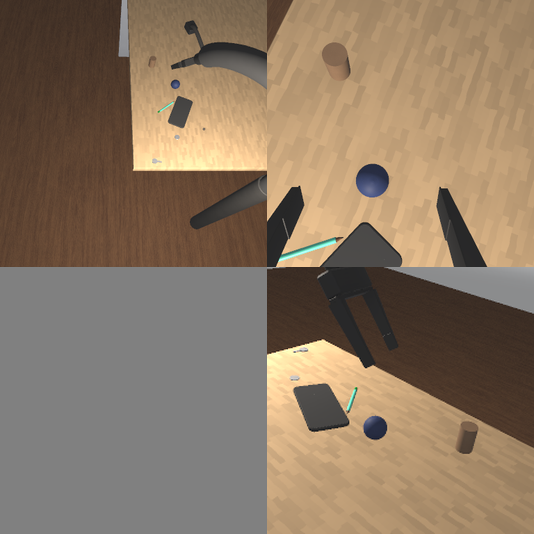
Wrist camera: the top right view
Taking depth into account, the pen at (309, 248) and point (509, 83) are thirty-seven centimetres apart.
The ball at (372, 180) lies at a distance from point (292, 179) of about twelve centimetres.
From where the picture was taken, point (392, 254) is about twenty-nine centimetres away.
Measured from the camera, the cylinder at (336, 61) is twenty-seven centimetres away.
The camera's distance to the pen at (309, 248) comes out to twenty-eight centimetres.
